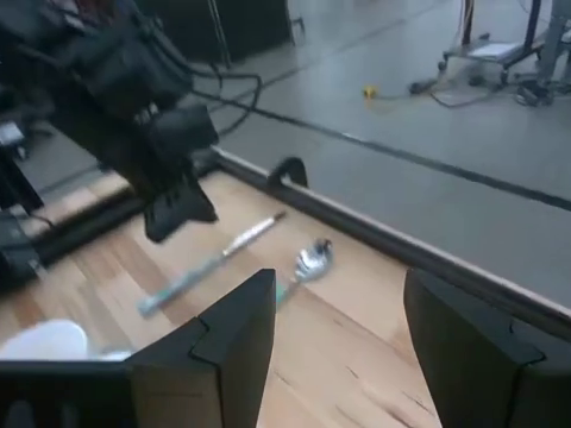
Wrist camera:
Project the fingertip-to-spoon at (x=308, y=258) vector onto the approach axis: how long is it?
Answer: 12.5 inches
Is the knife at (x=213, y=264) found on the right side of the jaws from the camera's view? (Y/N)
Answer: N
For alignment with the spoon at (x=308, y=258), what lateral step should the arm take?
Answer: left by 0.2 inches
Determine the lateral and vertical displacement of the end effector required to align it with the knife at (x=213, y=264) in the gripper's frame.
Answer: left by 5.0 inches, down by 6.9 inches
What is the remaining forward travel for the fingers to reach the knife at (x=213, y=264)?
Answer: 13.7 inches
